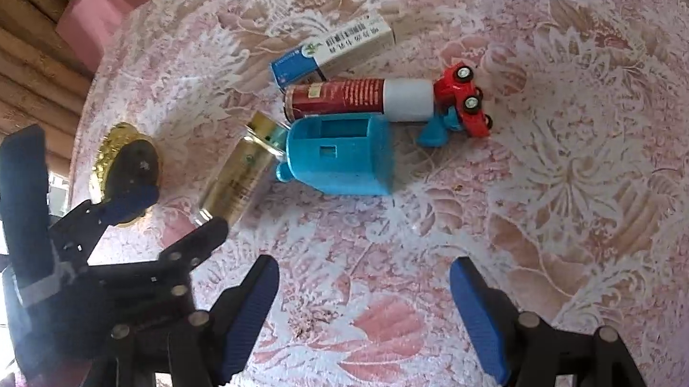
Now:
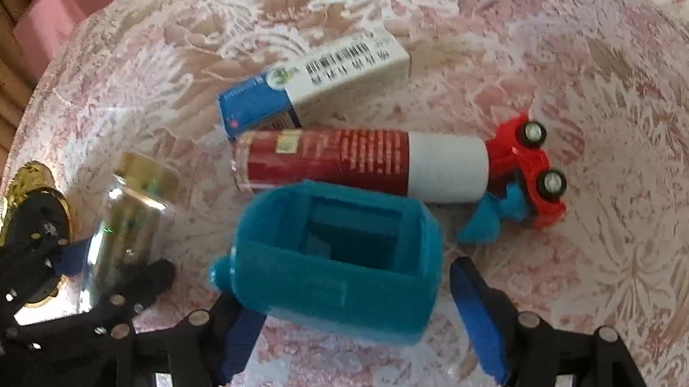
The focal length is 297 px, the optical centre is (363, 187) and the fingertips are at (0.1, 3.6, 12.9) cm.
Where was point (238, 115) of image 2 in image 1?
[285, 75]
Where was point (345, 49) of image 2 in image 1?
[350, 28]
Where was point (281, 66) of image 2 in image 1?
[310, 42]
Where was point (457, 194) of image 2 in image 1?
[414, 114]
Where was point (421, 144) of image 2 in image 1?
[390, 86]
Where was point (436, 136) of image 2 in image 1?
[401, 80]
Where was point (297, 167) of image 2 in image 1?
[320, 105]
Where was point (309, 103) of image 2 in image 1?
[329, 64]
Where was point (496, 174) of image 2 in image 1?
[438, 100]
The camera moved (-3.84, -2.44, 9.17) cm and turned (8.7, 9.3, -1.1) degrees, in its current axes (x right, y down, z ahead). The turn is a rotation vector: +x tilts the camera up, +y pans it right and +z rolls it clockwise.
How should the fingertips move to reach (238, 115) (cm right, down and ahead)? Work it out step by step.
Match in image 1: (285, 75)
Lens distortion: small
Without the rotation = (285, 75) rotated by (-8.7, -9.3, 1.1) degrees = (237, 117)
Parallax in y = 117 - 115 = 2 px, too small to triangulate
Depth ≈ 14.5 cm
Right of the camera ≈ -6.7 cm
Down from the camera ≈ -3.8 cm
From the fingertips = (right, down, depth) - fingertips = (-6.7, -3.8, 14.5) - (0.1, 3.6, 12.9) = (-6.8, -7.4, 1.6) cm
Would the fingertips close on that exact spot? no
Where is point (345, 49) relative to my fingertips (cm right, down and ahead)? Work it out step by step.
Match in image 1: (350, 28)
Lens distortion: large, but it has little effect on this depth
Without the rotation = (350, 28) rotated by (-8.7, -9.3, 1.1) degrees = (306, 79)
Parallax in x = 306 - 345 = -39 px
Pixels from centre = 306 - 363 = -57 px
Depth = (focal length * move right - pixels from centre * move ahead) / parallax = (297 * (-3.84) - (-57) * 9.17) / (-39) = (-1140.48 - (-522.69)) / (-39) = -617.79 / (-39) = 15.8 cm
Right of the camera ≈ -1.0 cm
Down from the camera ≈ -7.9 cm
From the fingertips = (right, down, depth) - fingertips = (-1.0, -7.9, 15.8) - (0.1, 3.6, 12.9) = (-1.1, -11.5, 2.9) cm
Would the fingertips close on that exact spot? no
